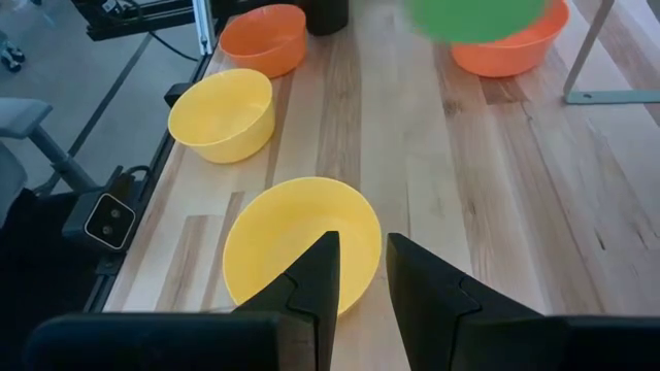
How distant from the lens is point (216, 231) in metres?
0.323

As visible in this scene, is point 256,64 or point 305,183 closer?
point 305,183

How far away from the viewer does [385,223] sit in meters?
0.291

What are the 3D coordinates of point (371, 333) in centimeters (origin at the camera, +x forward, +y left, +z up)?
(24.2, -2.9, -10.4)

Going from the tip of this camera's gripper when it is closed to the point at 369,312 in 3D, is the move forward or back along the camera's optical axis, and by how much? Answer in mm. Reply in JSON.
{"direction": "forward", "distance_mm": 141}

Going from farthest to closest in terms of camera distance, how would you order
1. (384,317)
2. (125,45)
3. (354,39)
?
1. (125,45)
2. (354,39)
3. (384,317)

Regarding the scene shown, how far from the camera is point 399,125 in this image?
354 millimetres

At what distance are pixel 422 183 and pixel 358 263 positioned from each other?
95 mm

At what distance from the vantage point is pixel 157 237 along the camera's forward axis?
0.333 meters

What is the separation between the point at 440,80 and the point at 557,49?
0.132 meters

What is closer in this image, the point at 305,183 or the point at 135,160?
the point at 305,183

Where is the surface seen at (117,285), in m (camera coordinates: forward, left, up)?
(0.310, 0.200, -0.090)

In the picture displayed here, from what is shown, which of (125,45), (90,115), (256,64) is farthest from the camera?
(125,45)

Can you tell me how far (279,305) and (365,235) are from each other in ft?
0.693

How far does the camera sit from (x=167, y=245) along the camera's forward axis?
0.324 metres

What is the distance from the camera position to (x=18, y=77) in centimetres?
254.8

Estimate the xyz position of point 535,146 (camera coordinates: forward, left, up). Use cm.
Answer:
(30.4, -18.6, 3.9)

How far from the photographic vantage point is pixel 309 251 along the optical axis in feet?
0.290

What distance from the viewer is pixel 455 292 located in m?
0.067

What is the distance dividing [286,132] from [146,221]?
6.89 inches

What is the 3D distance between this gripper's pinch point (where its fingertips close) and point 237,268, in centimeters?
17.5

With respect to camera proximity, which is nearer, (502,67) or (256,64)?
(502,67)

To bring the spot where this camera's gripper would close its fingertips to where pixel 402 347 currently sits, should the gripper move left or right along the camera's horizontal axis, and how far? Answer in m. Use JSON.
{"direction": "right", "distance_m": 0.039}

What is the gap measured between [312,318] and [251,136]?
1.004 feet

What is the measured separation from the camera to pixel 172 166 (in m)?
0.388

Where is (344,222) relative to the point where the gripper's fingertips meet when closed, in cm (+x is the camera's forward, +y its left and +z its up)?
(18.1, -0.1, -0.9)

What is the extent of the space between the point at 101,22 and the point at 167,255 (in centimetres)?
54.1
